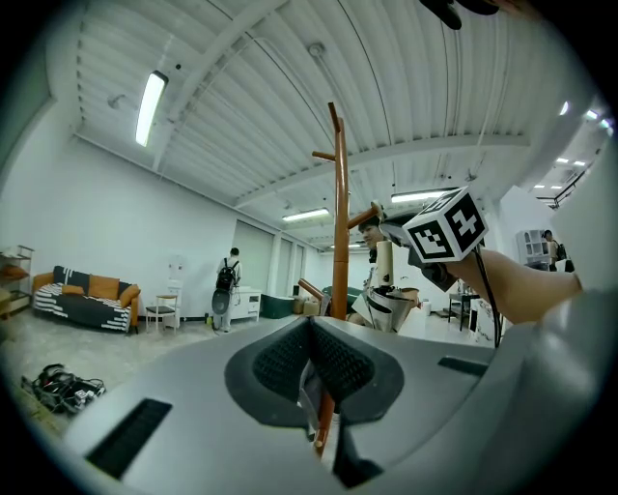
Prompt: Does this frame include the pole?
Response: yes

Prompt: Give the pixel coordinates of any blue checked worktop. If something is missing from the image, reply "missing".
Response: missing

Prompt: How long would a straight line from the point at (237, 210) to the point at (241, 148) be? I need it in metres. Just the number.
Response: 2.40

Prompt: Please report the distance between the lens and the point at (244, 133). I need it in metres. Just the number.
Response: 1.84

